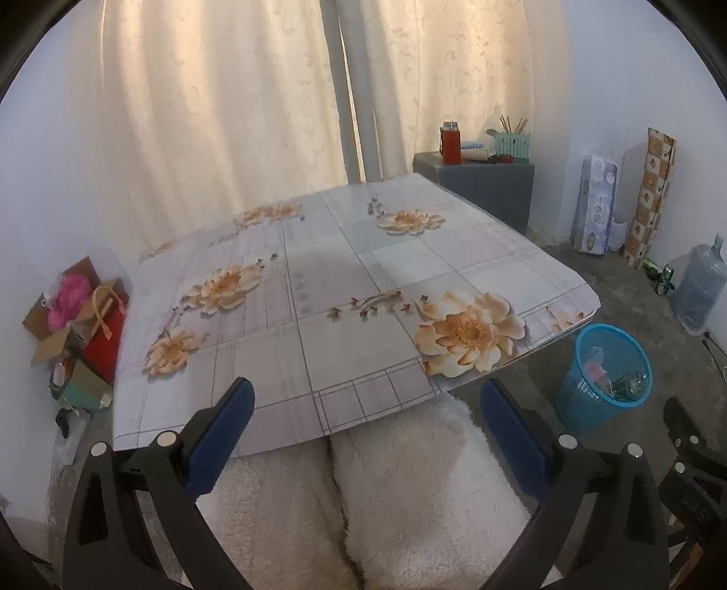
How distant is the flower-patterned bench @ (346, 291) from point (314, 358), in mm?
98
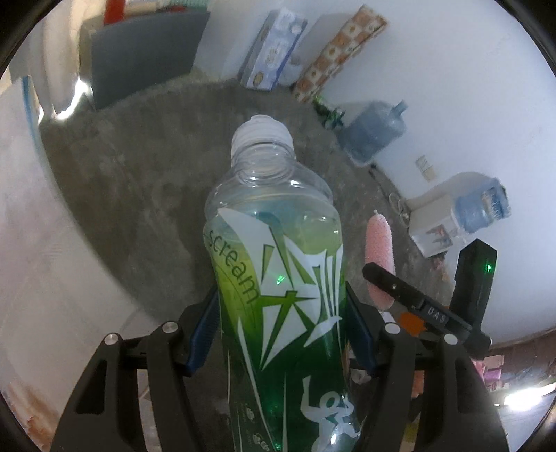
How distant is point (205, 316) from point (215, 75), in mm?
1232
